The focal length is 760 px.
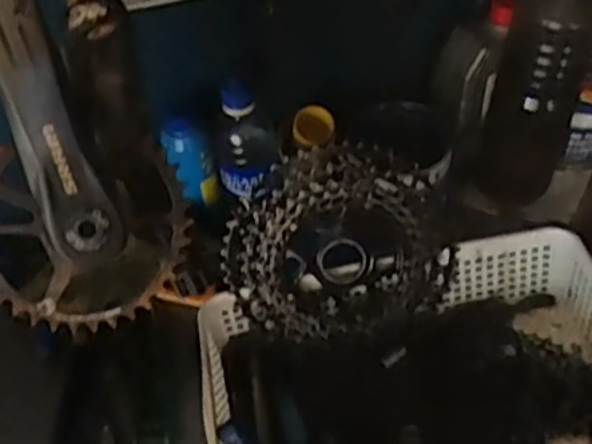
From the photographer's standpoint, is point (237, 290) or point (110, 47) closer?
point (110, 47)

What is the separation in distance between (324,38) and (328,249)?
20.5cm

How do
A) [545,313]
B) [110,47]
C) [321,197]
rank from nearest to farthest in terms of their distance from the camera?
[110,47], [321,197], [545,313]

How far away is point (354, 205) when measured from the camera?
625 millimetres

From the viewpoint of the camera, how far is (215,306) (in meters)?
0.664

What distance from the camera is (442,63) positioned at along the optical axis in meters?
0.732

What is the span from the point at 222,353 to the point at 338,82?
0.285 meters

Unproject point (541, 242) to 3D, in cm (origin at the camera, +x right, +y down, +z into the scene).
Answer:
(21.1, 1.8, 66.4)

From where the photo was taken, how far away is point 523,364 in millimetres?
646

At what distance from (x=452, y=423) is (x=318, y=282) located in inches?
6.20

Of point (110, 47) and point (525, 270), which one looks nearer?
point (110, 47)

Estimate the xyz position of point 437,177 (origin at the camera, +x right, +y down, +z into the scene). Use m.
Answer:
(0.138, -0.044, 0.748)

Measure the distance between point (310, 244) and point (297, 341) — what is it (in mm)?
91

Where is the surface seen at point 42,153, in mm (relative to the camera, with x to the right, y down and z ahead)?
(-147, -40, 432)

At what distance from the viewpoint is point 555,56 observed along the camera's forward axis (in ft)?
2.153

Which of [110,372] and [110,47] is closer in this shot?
[110,47]

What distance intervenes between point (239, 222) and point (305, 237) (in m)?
0.056

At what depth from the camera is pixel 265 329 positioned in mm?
673

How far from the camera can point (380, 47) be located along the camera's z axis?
0.710 meters

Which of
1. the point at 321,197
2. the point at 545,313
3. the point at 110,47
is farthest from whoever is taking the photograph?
the point at 545,313

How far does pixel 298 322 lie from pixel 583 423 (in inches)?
9.36

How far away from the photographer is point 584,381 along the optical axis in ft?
2.031

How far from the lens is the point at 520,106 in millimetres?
705
